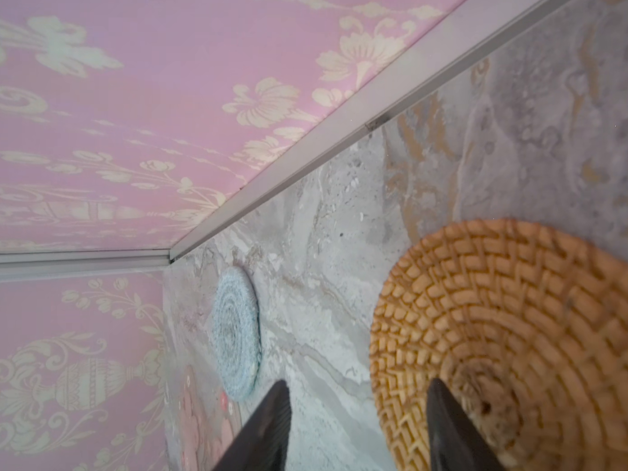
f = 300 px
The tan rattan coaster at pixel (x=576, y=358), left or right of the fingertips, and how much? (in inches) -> 2.2 in to the right
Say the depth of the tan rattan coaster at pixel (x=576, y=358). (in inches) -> Approx. 3.0 in
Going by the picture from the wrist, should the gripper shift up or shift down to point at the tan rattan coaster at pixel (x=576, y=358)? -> Up
